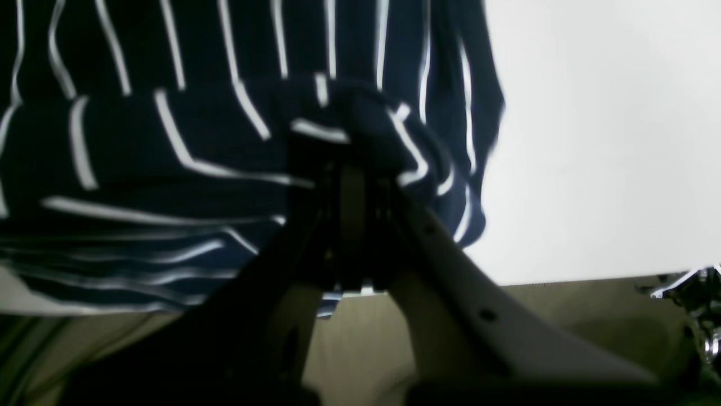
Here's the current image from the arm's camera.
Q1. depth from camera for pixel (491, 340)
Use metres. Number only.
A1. 0.050

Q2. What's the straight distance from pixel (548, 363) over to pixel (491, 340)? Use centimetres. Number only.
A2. 0.8

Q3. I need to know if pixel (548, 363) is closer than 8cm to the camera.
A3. Yes

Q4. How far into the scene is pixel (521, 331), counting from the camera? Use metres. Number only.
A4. 0.052

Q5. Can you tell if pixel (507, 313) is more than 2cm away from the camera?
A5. Yes

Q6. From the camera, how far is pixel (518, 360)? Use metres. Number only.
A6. 0.047

